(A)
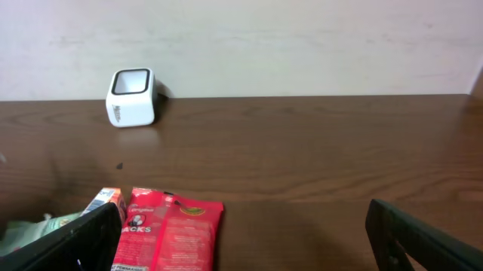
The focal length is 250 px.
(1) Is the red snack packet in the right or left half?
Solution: Left
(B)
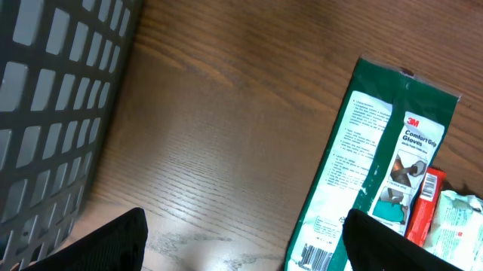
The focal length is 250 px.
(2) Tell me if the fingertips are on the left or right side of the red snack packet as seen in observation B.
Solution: Left
